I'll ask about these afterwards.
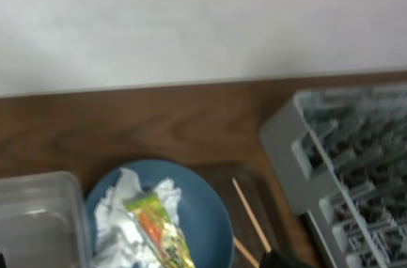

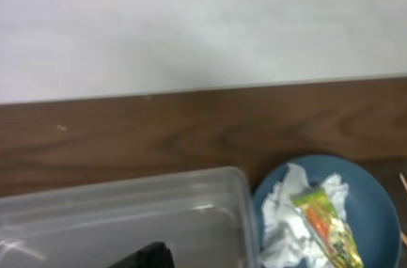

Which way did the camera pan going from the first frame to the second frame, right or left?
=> left
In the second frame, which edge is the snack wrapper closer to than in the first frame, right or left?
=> right
